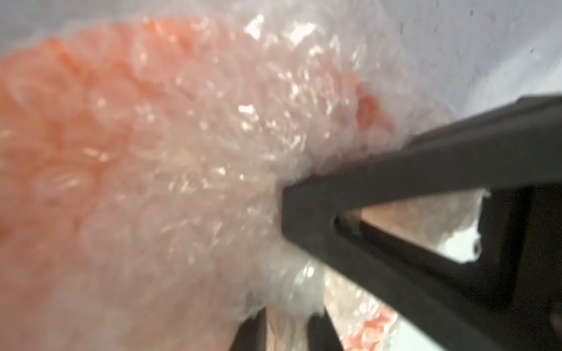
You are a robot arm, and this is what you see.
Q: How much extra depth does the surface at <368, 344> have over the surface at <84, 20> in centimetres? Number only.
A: 6.6
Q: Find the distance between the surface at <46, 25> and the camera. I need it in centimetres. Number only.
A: 5.9
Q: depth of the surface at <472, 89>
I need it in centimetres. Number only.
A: 12.6
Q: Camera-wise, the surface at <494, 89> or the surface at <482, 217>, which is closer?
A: surface at <482, 217>
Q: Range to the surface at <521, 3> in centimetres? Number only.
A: 12.2
